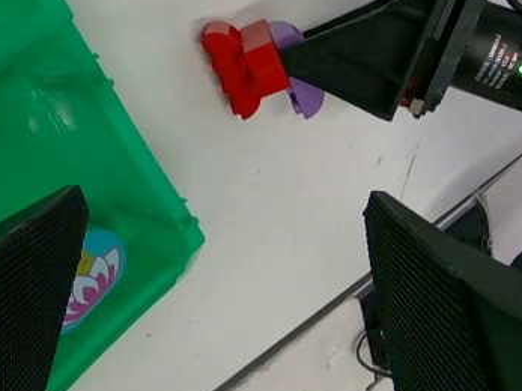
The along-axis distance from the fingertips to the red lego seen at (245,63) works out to 18.5 cm.
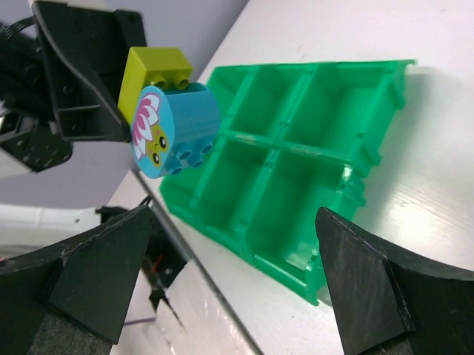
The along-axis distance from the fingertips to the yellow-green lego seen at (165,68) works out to 6.9 cm.
